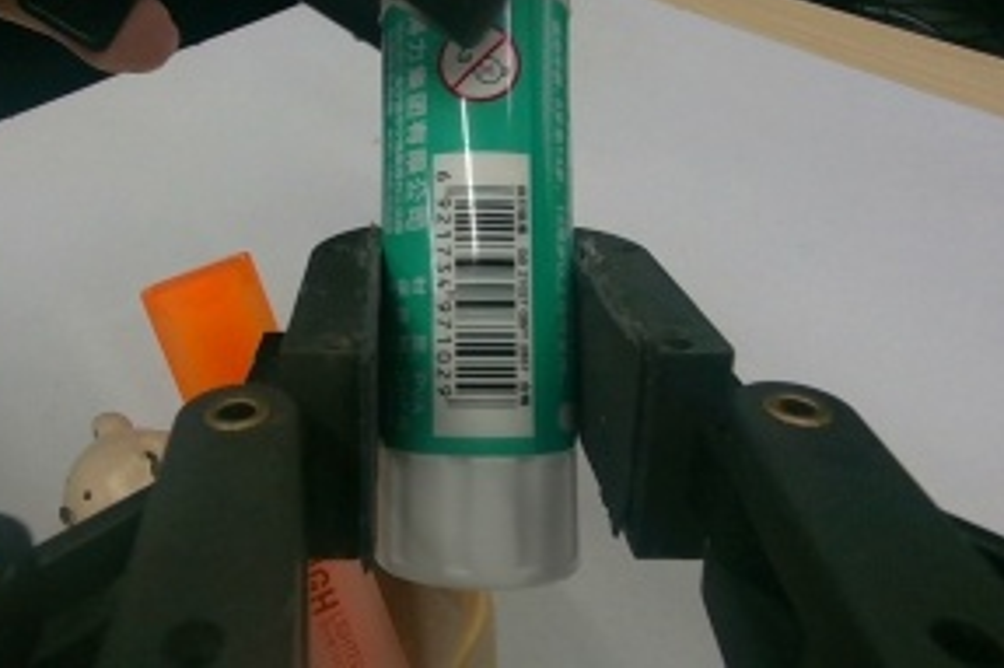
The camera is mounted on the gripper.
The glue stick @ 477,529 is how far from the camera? Around 8.5 cm.
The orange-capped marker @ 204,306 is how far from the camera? Around 14.7 cm.
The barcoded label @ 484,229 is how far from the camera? Around 8.7 cm.
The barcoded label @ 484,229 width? 1.1 cm or so.
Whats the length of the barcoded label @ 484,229 I'd say 3.1 cm.
